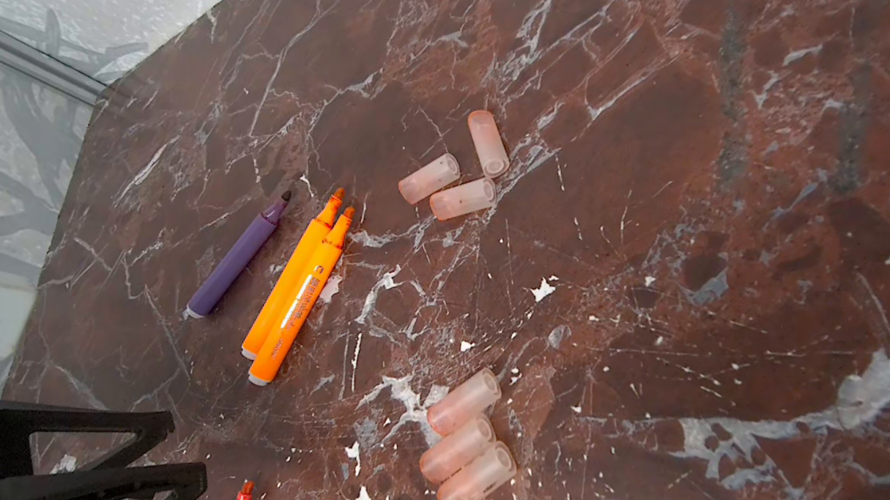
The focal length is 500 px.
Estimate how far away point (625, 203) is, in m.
0.234
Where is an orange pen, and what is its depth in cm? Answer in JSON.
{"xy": [327, 250], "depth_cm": 32.4}
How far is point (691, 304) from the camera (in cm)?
20.6
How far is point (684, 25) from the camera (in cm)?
24.6
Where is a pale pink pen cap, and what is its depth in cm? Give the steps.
Location: (439, 174)
Endpoints: (402, 194), (457, 162)
Size in the image = √((457 - 402)² + (194 - 162)²) = 64 px
True size ≈ 3.9 cm
Depth = focal length × true size / size in the image = 500 × 3.9 / 64 = 30.5 cm
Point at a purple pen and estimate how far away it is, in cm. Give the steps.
Location: (205, 299)
Endpoints: (191, 316), (290, 191)
Size in the image = √((290 - 191)² + (316 - 191)²) = 159 px
True size ≈ 12.2 cm
Depth = focal length × true size / size in the image = 500 × 12.2 / 159 = 38.4 cm
